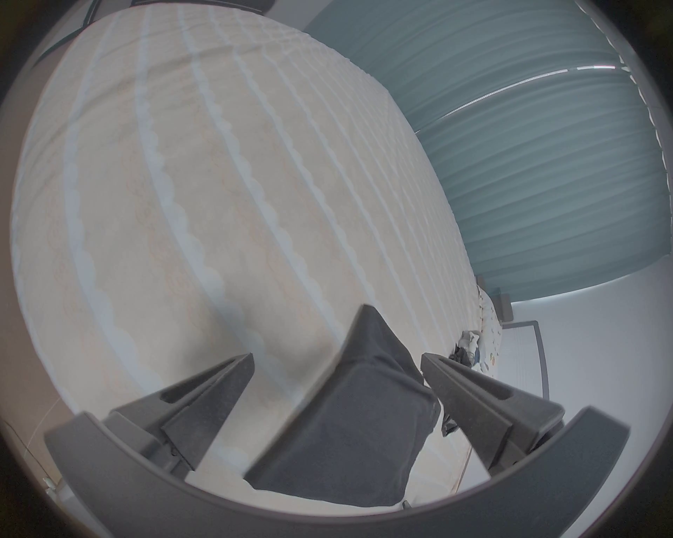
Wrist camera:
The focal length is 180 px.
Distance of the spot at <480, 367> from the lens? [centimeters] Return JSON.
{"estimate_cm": 43.6}

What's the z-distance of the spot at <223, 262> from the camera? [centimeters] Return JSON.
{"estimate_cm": 12.8}

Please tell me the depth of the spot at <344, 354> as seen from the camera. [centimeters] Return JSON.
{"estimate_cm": 18.0}

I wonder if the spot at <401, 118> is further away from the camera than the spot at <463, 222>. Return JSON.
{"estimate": false}

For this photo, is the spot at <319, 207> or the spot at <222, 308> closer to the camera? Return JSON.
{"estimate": "spot at <222, 308>"}

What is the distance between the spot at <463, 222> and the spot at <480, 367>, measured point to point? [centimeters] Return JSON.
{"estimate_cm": 123.8}

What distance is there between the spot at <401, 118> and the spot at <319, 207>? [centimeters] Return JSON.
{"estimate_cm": 101.1}

